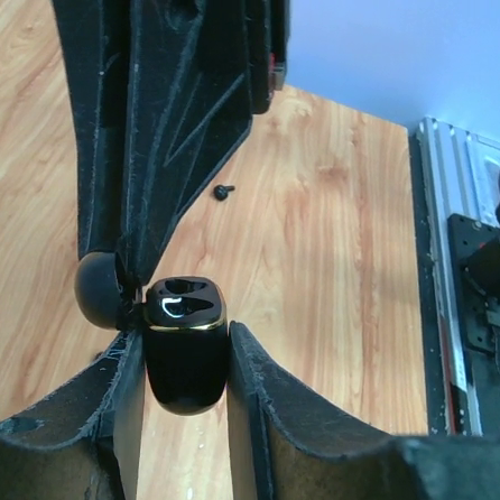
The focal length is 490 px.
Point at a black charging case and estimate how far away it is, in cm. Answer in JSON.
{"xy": [185, 376], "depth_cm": 12.6}
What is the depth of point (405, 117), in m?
0.768
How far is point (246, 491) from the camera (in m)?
0.098
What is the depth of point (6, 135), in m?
0.529
